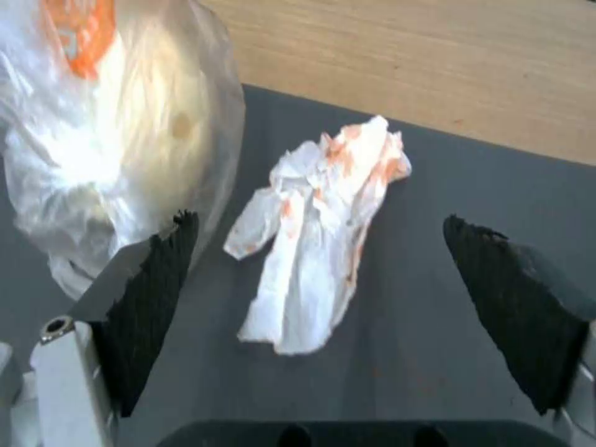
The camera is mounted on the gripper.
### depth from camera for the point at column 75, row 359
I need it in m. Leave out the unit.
0.063

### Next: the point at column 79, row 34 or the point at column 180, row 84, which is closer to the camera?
point at column 79, row 34

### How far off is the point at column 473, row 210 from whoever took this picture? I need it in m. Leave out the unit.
0.205

